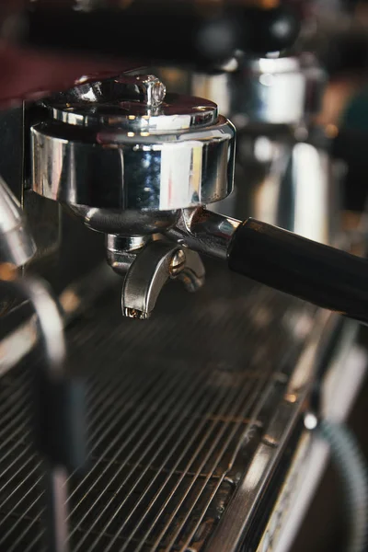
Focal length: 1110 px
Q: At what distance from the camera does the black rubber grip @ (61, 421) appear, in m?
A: 0.507
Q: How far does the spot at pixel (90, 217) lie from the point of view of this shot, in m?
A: 0.651
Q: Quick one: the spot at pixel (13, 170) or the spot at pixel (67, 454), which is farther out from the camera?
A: spot at pixel (13, 170)
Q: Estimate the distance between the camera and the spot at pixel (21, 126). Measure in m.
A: 0.672
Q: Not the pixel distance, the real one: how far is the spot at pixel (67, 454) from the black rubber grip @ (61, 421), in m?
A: 0.018
